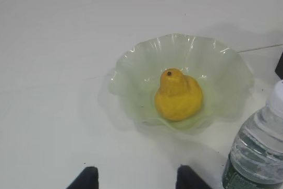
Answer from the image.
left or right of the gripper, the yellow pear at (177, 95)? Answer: right
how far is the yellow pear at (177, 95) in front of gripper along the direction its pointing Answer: 25.4 centimeters
